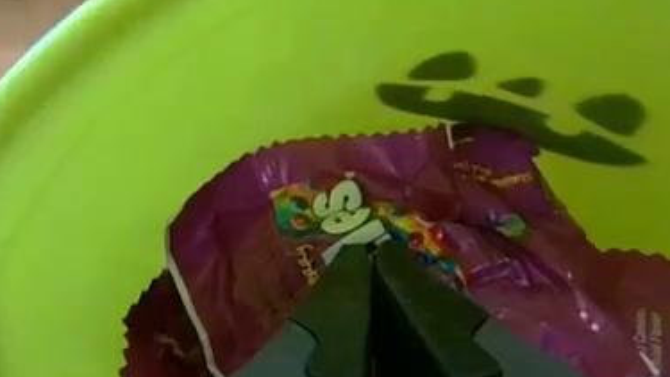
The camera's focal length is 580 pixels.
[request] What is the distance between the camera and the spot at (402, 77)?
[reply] 4.7 inches
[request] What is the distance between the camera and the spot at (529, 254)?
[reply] 4.8 inches
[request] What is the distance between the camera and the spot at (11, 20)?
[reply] 6.9 inches
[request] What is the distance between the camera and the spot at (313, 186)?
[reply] 4.8 inches
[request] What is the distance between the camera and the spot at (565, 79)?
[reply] 4.6 inches
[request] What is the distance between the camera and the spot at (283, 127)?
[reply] 4.8 inches
